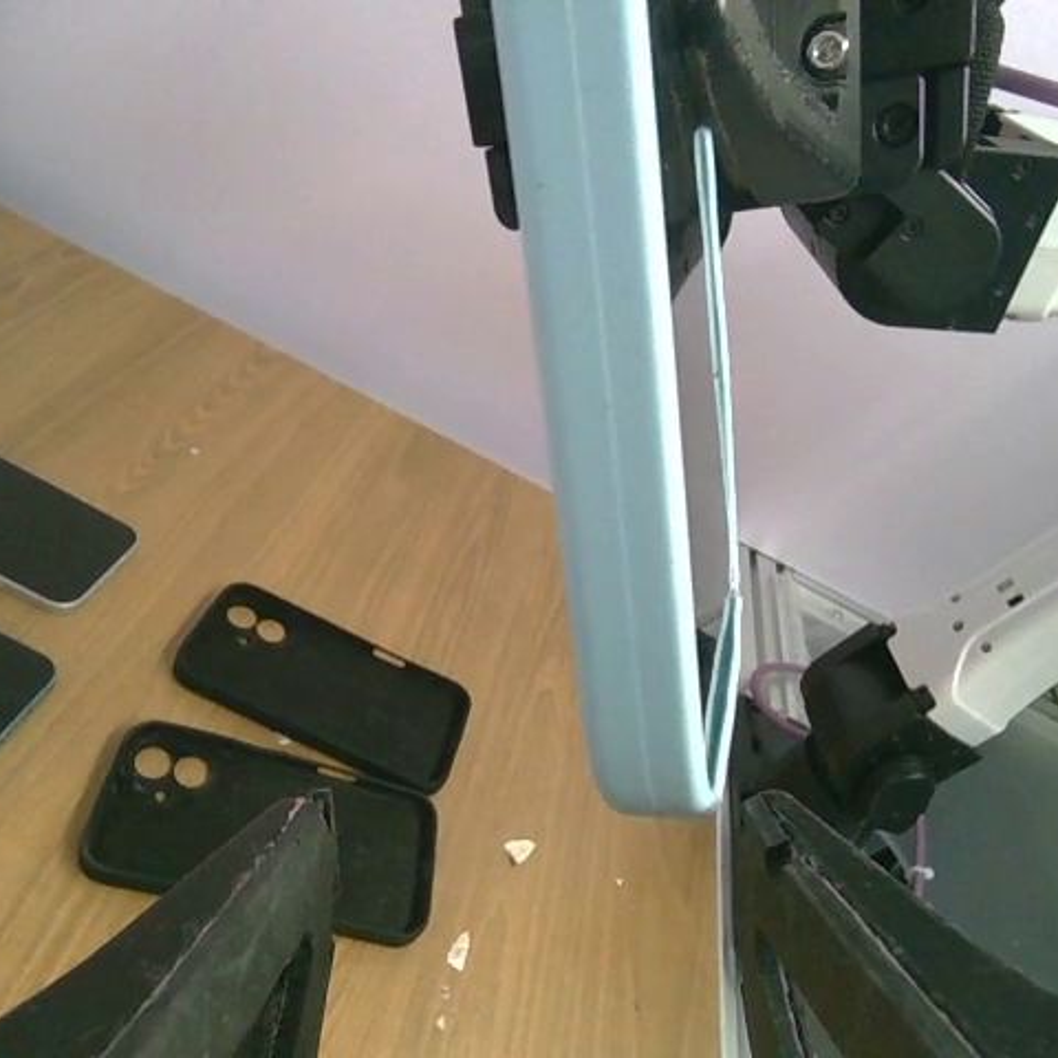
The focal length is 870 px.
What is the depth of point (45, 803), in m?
0.357
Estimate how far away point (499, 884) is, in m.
0.427
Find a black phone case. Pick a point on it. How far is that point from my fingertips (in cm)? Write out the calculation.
Where the fingertips would meet: pixel (532, 848), depth ≈ 9.5 cm
Black phone case: pixel (336, 693), depth ≈ 45.8 cm
Ahead = object depth − fingertip depth = 45.8 − 9.5 = 36.3 cm
Right of the fingertips ≈ -10.1 cm
Down from the fingertips ≈ 4.8 cm
Total distance = √(ahead² + right² + down²) = √(36.3² + (-10.1)² + 4.8²) = 38.0 cm
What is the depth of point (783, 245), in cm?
64.2
